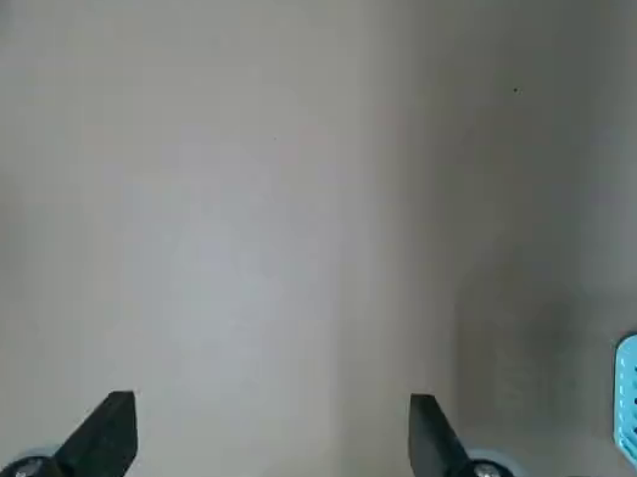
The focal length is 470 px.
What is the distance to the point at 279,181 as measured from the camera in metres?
0.60

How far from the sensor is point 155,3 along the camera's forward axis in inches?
22.34

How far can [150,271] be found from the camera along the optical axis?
62.2 centimetres

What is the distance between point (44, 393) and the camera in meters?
0.65

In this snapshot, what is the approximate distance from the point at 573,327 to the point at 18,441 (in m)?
0.80

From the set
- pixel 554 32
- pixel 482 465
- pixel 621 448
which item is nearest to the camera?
pixel 482 465

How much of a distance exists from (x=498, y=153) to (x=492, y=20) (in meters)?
0.16

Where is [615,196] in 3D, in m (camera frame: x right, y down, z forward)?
(0.373, -0.053, 0.605)

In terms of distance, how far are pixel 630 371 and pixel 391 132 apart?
0.42 m

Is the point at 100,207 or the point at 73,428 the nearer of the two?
the point at 100,207

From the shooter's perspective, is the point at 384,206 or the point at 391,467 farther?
the point at 391,467

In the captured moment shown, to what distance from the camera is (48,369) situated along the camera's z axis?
64.7 centimetres

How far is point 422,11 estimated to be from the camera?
0.57m

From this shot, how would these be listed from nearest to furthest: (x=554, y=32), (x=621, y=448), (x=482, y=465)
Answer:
1. (x=482, y=465)
2. (x=554, y=32)
3. (x=621, y=448)

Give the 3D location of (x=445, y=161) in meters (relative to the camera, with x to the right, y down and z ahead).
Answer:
(0.158, -0.096, 0.598)

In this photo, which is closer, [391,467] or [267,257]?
[267,257]

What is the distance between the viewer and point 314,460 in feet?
2.19

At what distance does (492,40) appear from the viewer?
575 mm

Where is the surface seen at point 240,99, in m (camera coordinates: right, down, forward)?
(-0.097, -0.173, 0.586)

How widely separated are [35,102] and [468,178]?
55.5 cm

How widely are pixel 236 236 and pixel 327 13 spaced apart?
0.29m

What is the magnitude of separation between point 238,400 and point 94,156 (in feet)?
1.25

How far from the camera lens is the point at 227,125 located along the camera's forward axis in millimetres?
591
